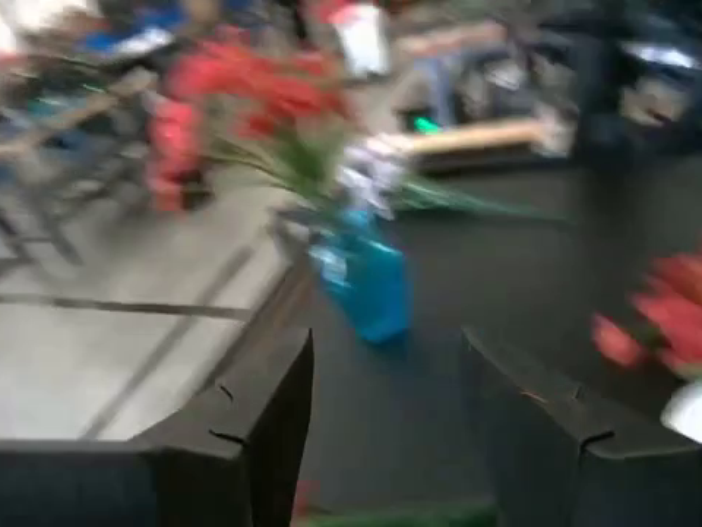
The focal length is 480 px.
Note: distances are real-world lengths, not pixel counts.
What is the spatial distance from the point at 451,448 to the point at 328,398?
0.411 ft

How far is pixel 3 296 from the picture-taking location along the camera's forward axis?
3156 millimetres

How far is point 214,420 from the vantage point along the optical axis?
0.205 feet

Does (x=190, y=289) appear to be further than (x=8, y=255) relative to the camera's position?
No

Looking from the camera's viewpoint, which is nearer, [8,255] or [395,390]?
[395,390]

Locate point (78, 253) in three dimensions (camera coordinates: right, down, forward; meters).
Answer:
(-1.979, -0.070, 3.402)

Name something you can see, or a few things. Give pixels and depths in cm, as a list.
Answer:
- blue vase (366, 286): 45.1 cm

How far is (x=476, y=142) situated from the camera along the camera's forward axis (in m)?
0.769

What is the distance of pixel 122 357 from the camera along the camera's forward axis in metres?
2.184

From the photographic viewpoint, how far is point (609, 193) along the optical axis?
1.865 feet

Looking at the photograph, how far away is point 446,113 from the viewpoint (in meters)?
1.817

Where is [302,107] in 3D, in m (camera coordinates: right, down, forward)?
(-0.034, -0.109, 0.332)

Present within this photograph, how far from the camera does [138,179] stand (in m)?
3.917

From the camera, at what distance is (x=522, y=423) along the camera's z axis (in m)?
0.075

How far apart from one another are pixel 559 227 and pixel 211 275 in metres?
2.263

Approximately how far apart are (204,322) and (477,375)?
7.408 ft

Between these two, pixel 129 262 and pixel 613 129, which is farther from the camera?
pixel 129 262

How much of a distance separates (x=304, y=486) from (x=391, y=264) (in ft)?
0.678
